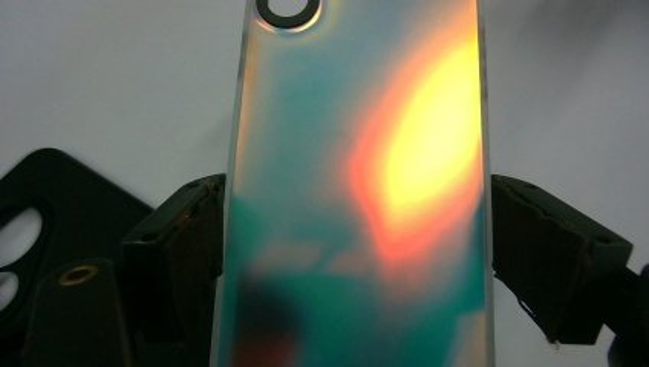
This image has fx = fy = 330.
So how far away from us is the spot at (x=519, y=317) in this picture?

0.127 meters

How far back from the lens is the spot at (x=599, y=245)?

0.061 meters

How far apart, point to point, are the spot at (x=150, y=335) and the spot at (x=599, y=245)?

0.089 meters

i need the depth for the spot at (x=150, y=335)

0.068 meters

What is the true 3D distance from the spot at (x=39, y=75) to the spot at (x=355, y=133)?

0.225 meters

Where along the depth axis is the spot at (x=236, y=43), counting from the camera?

0.207 meters

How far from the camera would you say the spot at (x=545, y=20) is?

0.199 meters

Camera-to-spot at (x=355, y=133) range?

0.090 meters

